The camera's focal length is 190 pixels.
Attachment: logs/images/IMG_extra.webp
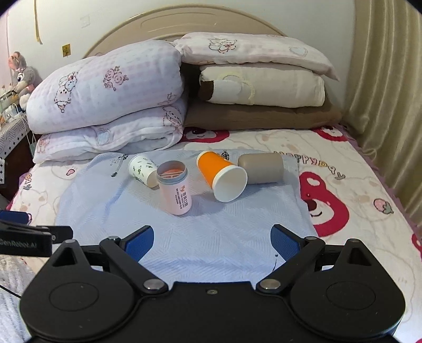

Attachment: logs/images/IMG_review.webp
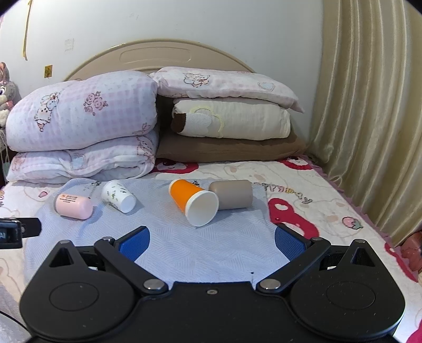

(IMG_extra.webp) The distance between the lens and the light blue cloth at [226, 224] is 41.6 cm.
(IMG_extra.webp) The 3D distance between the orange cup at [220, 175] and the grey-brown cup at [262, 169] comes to 11.2 cm.
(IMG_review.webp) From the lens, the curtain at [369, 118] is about 73.8 cm away.
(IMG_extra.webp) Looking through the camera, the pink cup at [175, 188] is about 37.6 cm away.
